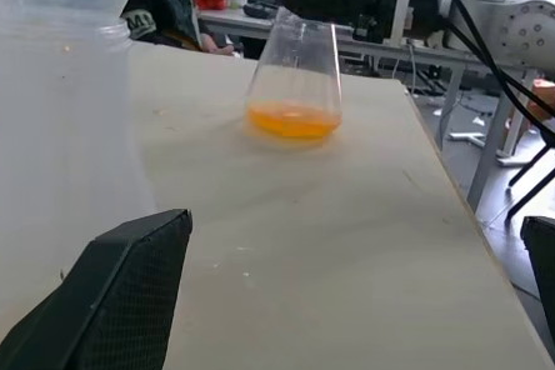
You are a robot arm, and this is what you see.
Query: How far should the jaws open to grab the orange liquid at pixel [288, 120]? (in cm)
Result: Maybe 3.2 cm.
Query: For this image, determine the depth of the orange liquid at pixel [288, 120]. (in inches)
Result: Approximately 18.0 in.
